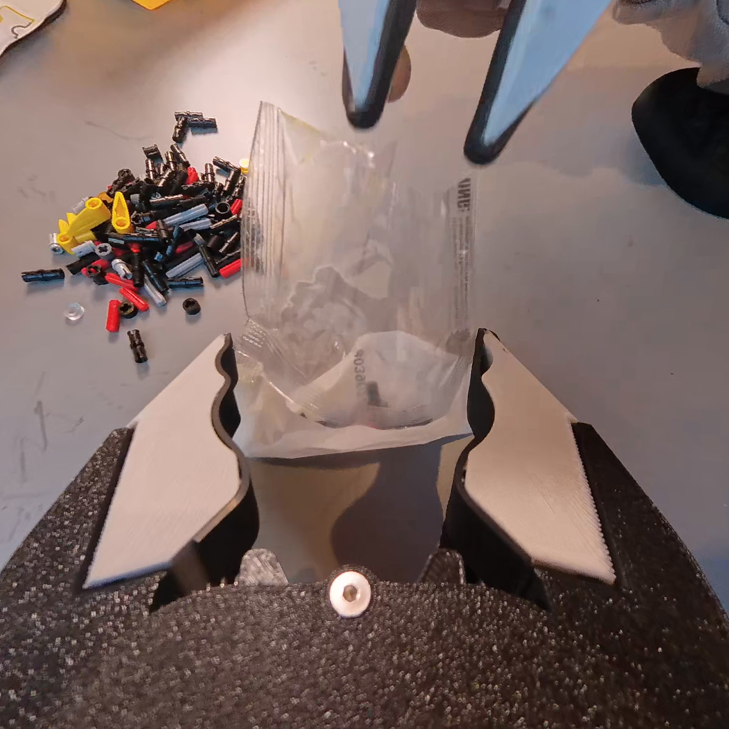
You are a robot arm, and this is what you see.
1. Would the point at (606,324) be more than 9 cm from the camera in this shot? Yes or no?
yes
2. Would the point at (624,32) be more than 67 cm from the camera in this shot? Yes or no?
no
3. Would the point at (465,532) be more than 16 cm from the camera in this shot? Yes or no?
no
4. Would the point at (206,378) be more than 16 cm from the camera in this shot? Yes or no?
no
5. Would the point at (386,363) be more than 6 cm from the camera in this shot? Yes or no?
yes
6. Would the point at (419,165) be more than 9.4 cm from the camera in this shot? Yes or no?
yes
7. the depth at the point at (707,191)? Tell me briefly.
Measured from the camera, the point at (707,191) is 22.5 cm away.
